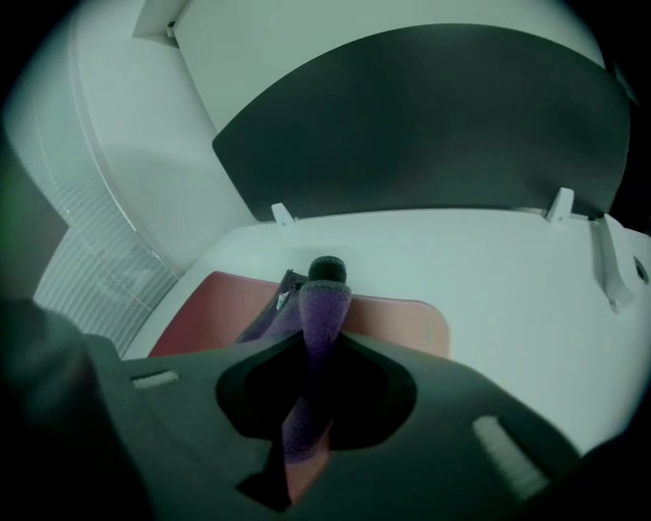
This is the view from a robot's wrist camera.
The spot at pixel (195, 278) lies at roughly 34 cm from the camera.
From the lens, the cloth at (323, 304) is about 9 cm away.
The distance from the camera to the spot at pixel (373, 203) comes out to 24 cm.
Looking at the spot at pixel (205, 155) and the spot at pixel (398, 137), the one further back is the spot at pixel (205, 155).
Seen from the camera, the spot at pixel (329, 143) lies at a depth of 20 cm.
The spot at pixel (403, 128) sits 15 cm from the camera.
